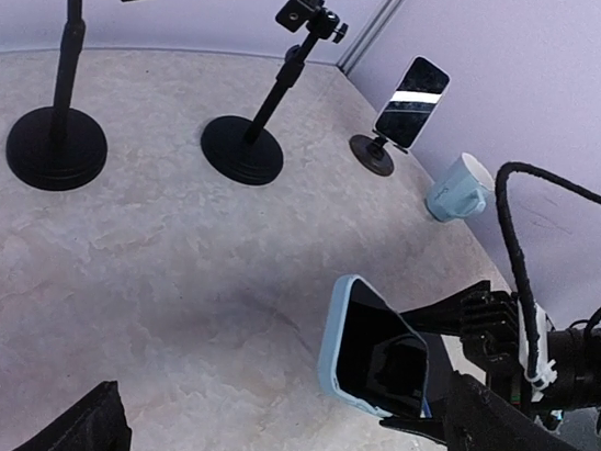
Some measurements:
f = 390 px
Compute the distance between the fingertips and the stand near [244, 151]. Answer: 16.0 inches
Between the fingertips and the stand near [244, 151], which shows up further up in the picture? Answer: the stand near [244, 151]
